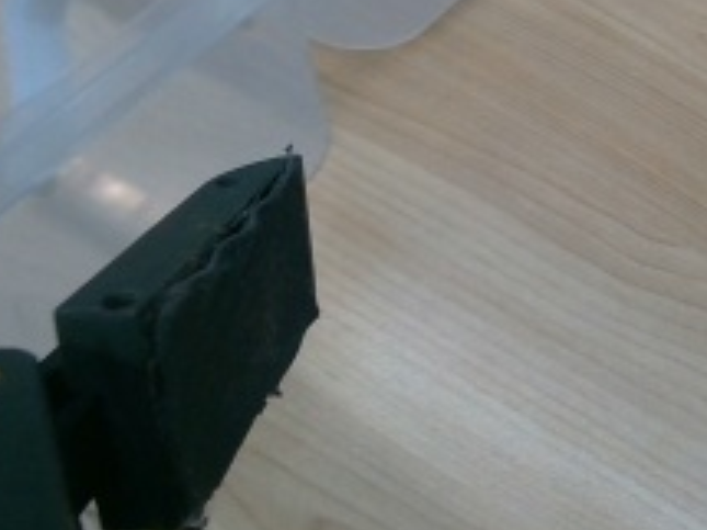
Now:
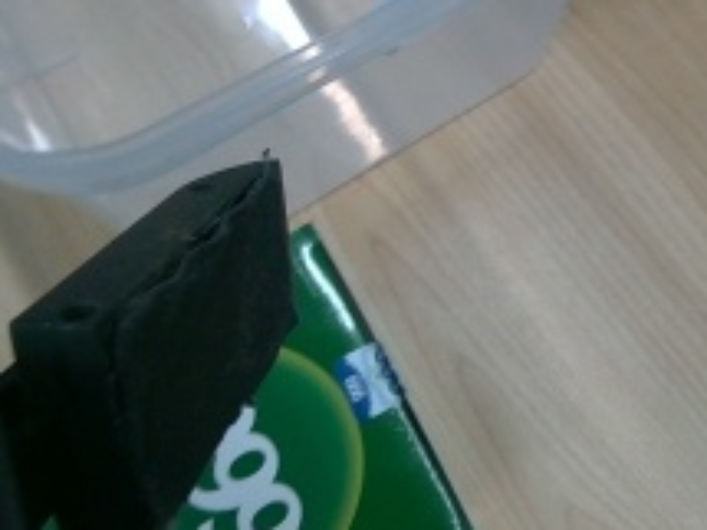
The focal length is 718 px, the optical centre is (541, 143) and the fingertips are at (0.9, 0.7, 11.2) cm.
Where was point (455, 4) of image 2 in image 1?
[134, 85]
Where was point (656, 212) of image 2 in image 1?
[499, 264]
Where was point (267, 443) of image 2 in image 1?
out of view
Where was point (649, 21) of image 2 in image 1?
[432, 72]
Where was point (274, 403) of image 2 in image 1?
out of view
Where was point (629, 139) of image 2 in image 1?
[447, 199]
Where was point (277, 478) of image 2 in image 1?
out of view
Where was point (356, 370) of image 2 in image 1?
out of view
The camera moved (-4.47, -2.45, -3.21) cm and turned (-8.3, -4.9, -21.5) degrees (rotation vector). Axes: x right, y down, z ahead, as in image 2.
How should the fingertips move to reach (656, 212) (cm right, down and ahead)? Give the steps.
In image 1: (499, 264)
Lens distortion: small
Without the rotation = (499, 264) rotated by (8.3, 4.9, 21.5) degrees = (538, 149)
Parallax in x = 538 − 656 = -118 px
Pixels from centre = 538 − 541 = -3 px
Depth = (focal length × move right − pixels from centre × move ahead) ÷ parallax = (718 × (-4.47) − (-3) × (-3.21)) ÷ (-118) = (-3209.46 − 9.63) ÷ (-118) = -3219.09 ÷ (-118) = 27.3 cm
Right of the camera = (x − centre x) × depth ÷ focal length = (656 − 541) × 27.3 ÷ 718 = 4.4 cm
Down from the camera = (y − centre y) × depth ÷ focal length = (212 − 143) × 27.3 ÷ 718 = 2.6 cm
Offset = (right, down, depth) − fingertips = (4.4, 2.6, 27.3) − (0.9, 0.7, 11.2) = (3.5, 1.9, 16.1) cm
Between the fingers? no
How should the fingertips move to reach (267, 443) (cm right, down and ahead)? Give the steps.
In image 1: out of view, so can't triangulate
Depth ≈ 15.3 cm
Right of the camera = (x − centre x) × depth ÷ focal length = (267 − 541) × 15.3 ÷ 718 = -5.8 cm
Down from the camera = (y − centre y) × depth ÷ focal length = (443 − 143) × 15.3 ÷ 718 = 6.4 cm
Offset = (right, down, depth) − fingertips = (-5.8, 6.4, 15.3) − (0.9, 0.7, 11.2) = (-6.7, 5.7, 4.1) cm
Between the fingers? no
